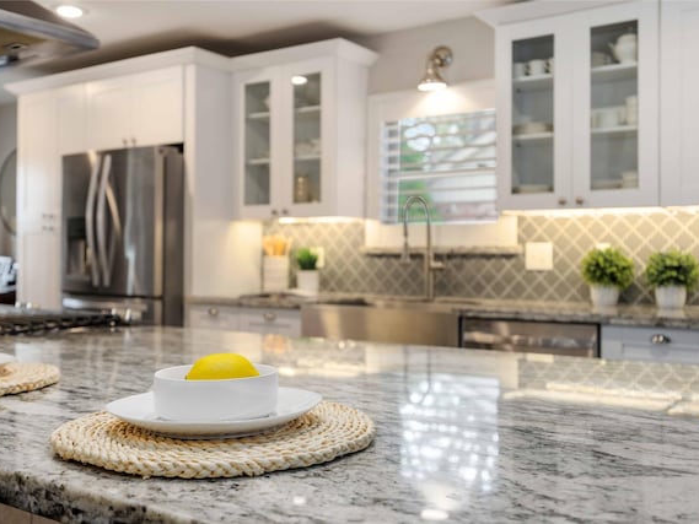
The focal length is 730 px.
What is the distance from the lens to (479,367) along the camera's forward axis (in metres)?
1.48

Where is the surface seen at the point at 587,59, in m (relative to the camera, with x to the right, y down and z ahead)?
(1.08, -0.92, 3.31)

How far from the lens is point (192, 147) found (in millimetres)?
4284

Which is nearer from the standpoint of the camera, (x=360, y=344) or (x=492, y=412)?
(x=492, y=412)

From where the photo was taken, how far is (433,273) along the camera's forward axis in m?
4.05

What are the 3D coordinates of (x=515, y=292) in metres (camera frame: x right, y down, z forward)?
(0.87, 0.16, 3.84)

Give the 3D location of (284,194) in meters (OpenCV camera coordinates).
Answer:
(-0.38, -0.39, 4.26)

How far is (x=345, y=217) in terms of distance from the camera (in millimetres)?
4153

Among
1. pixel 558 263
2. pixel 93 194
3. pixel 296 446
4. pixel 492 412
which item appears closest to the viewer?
pixel 296 446

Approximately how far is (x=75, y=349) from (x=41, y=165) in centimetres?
371

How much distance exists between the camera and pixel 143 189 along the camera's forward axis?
14.0 feet

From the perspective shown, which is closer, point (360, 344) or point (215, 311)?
point (360, 344)

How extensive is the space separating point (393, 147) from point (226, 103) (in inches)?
42.3

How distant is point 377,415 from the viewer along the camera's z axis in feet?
3.34

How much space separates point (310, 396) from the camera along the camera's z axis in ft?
3.11

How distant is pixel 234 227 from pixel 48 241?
4.40ft

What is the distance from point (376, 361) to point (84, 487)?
0.93 metres

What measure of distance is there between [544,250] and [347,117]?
133cm

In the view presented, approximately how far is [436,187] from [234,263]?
136cm

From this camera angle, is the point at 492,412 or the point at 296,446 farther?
the point at 492,412

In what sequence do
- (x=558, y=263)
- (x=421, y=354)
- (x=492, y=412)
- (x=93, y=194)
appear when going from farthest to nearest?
(x=93, y=194)
(x=558, y=263)
(x=421, y=354)
(x=492, y=412)

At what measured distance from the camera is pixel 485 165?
395 centimetres

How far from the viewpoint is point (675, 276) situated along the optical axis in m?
3.15
